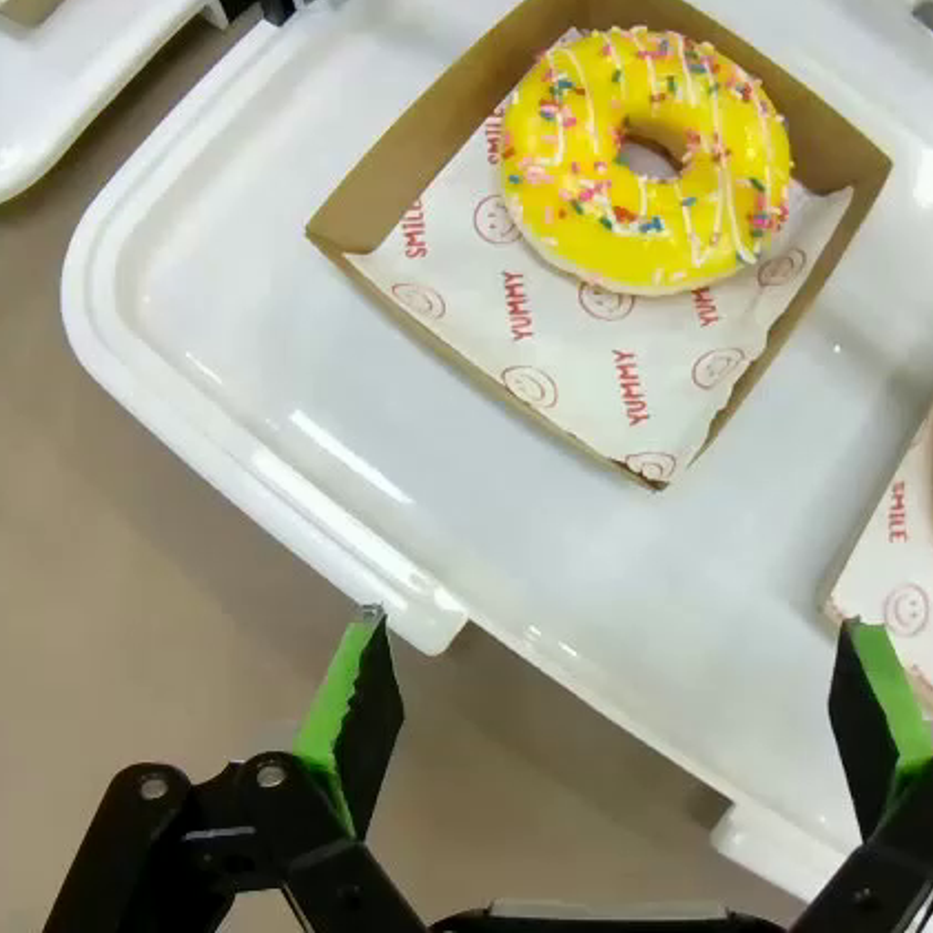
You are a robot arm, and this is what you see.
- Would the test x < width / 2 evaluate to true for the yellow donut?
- No.
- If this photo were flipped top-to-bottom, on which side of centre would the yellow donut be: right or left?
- Right.
